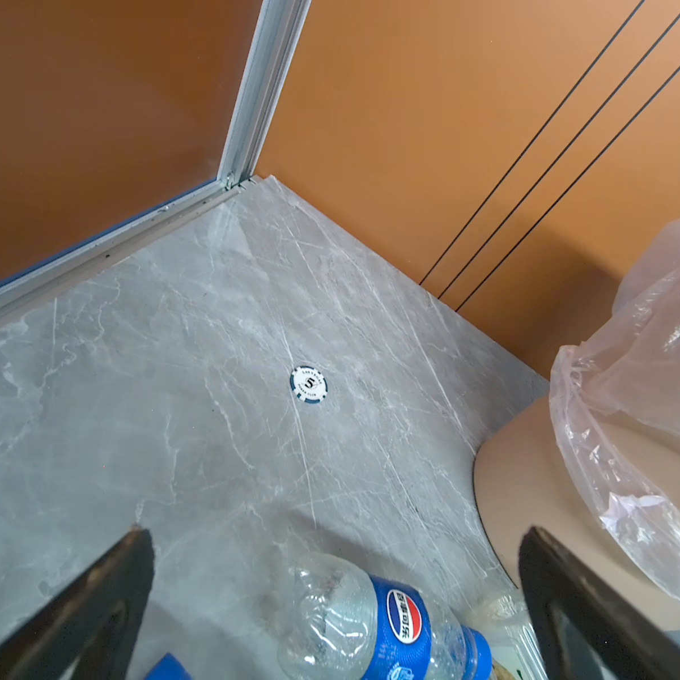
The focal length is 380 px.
Moving straight along its axis, the tool tip reaches the level of the poker chip seen at (307, 381) after twenty-six centimetres.
With respect to the fingers, the poker chip seen at (307, 381) is located on the left.
